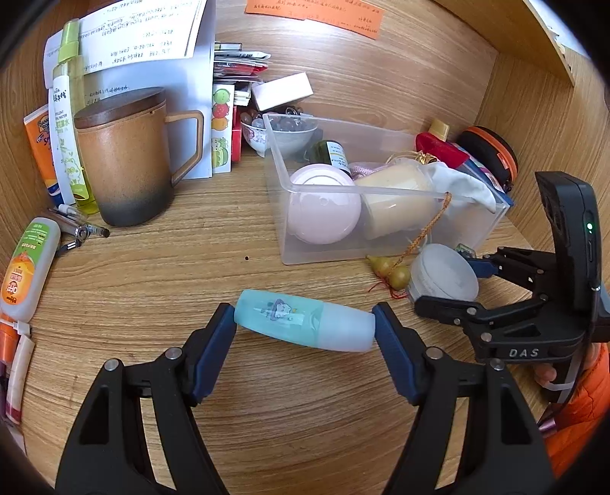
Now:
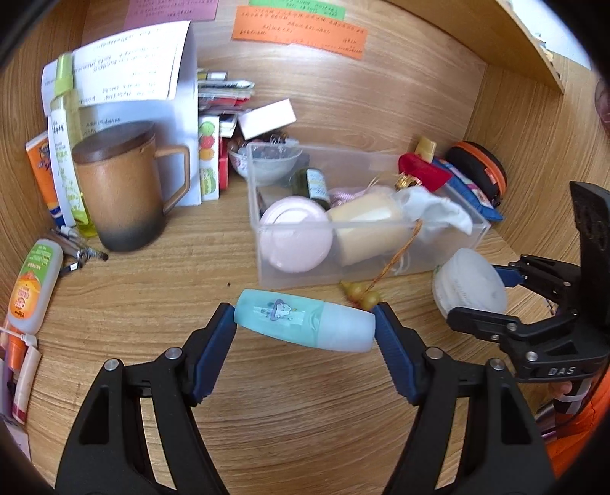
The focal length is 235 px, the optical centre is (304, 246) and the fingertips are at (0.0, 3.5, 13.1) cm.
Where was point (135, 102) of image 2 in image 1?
[146, 65]
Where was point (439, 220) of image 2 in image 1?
[464, 195]
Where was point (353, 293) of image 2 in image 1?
[381, 269]
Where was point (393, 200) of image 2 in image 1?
[420, 172]
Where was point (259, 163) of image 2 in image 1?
[274, 135]
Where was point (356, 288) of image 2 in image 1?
[384, 263]
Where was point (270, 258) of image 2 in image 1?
[296, 226]
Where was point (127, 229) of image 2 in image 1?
[132, 199]
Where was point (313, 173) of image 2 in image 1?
[333, 145]
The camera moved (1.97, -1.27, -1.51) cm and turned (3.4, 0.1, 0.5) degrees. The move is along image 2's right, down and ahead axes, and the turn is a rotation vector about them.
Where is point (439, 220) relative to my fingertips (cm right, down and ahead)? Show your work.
Same point in image 1: (464, 195)
Lens distortion: too large to triangulate
Depth ≈ 19.6 cm
Right of the camera ≈ 12.8 cm
Down from the camera ≈ -2.5 cm
Offset = (right, down, depth) - fingertips = (12.8, -2.5, 19.6) - (0.0, 3.5, 13.1) = (12.8, -6.0, 6.5) cm
Between the fingers? no
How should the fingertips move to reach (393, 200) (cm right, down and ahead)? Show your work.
Same point in image 1: (420, 172)
Lens distortion: too large to triangulate
Depth ≈ 19.5 cm
Right of the camera ≈ 7.9 cm
Down from the camera ≈ -4.1 cm
Offset = (right, down, depth) - fingertips = (7.9, -4.1, 19.5) - (0.0, 3.5, 13.1) = (7.9, -7.6, 6.4) cm
Between the fingers? no
